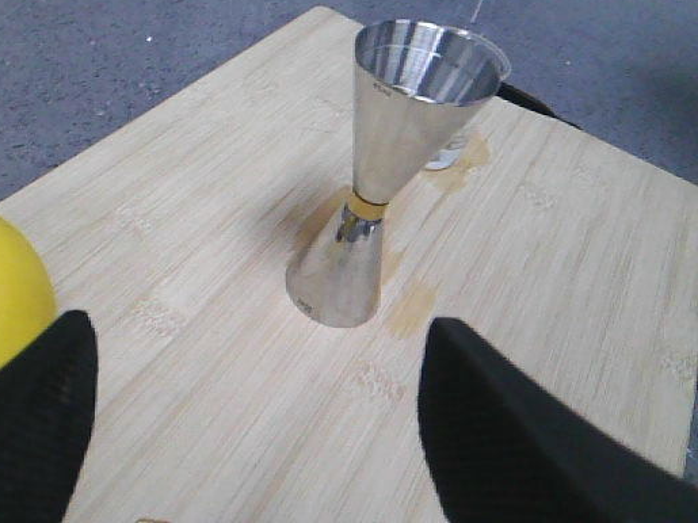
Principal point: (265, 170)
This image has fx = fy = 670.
Operator: From the spot where the gripper fingertips meet, where is the jigger? I want three numbers in inches, along the camera axes x right, y down, z forward.
Robot: (2.2, -2.6, 4.4)
